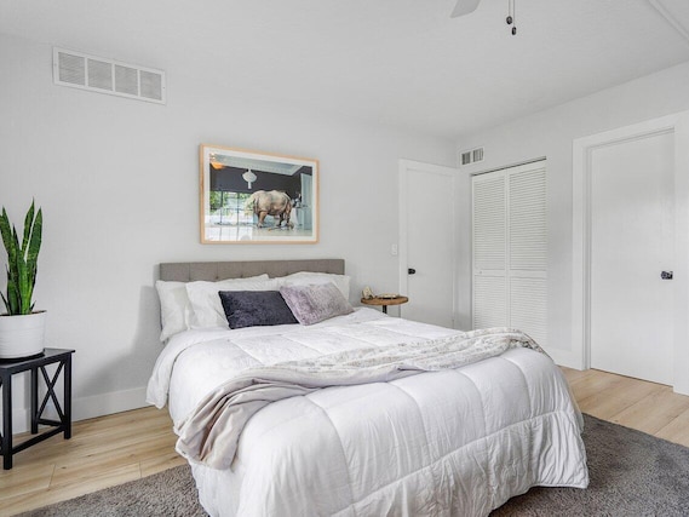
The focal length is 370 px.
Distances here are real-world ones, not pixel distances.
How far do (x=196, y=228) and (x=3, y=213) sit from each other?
3.83 ft

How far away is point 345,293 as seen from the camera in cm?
347

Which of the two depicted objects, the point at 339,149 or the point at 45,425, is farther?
the point at 339,149

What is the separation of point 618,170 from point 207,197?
11.9ft

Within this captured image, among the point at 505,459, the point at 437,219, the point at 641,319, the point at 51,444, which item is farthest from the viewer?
the point at 437,219

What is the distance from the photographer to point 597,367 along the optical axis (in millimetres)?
3569

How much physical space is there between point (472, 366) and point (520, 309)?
2.76 m

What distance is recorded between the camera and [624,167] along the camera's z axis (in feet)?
10.9

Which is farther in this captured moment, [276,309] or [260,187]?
[260,187]

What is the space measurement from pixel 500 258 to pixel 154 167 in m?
3.65

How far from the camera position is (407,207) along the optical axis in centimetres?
430

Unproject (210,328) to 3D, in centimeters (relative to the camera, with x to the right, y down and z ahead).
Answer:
(-93, 49, 260)

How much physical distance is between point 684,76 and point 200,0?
356cm

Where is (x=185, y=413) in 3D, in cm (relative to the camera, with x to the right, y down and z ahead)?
(-77, 75, 182)

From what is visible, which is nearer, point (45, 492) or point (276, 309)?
point (45, 492)

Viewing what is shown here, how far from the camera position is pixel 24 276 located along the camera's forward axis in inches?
87.9

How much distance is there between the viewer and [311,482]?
3.75 feet

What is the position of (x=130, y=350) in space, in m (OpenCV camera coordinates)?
(-1.61, 0.69, 2.84)

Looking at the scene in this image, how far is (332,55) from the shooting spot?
270cm

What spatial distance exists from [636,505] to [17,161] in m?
3.94

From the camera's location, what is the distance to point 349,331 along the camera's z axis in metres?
2.47

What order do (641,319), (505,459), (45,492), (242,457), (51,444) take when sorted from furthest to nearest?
(641,319), (51,444), (45,492), (505,459), (242,457)

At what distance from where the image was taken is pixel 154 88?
2877 mm
